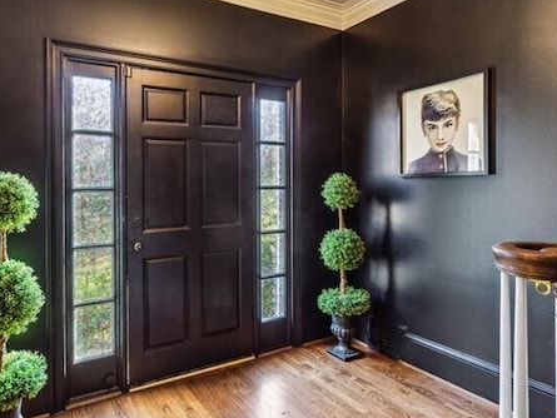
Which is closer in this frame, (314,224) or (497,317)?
(497,317)

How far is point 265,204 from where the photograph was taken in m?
3.21

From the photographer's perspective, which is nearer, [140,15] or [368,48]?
[140,15]

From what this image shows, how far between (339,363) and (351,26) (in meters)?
2.75

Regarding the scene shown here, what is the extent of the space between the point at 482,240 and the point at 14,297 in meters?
2.64

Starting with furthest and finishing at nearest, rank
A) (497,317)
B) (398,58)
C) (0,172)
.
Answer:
(398,58) → (497,317) → (0,172)

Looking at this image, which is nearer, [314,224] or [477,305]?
[477,305]

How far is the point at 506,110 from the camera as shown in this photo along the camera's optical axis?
2472 mm

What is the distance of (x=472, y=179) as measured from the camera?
2651mm

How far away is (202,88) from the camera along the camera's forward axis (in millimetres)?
2843

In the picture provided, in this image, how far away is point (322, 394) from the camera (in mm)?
2585

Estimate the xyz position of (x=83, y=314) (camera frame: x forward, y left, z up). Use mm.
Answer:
(2433, 1232, -666)

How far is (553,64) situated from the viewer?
7.41 ft

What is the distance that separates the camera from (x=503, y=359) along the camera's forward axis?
1098mm

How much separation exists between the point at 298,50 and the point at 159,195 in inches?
65.4

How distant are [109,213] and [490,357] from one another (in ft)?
8.39

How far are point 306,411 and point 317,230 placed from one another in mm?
1464

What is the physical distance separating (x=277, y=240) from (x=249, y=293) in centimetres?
48

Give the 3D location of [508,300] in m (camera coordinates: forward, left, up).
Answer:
(1.07, -0.59, -0.24)

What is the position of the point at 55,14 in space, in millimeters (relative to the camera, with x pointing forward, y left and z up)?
(2309, 1327, 1156)

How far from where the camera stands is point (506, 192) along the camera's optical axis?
2.48 metres

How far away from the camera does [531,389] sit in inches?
93.6

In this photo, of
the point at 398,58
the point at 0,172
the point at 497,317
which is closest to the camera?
the point at 0,172
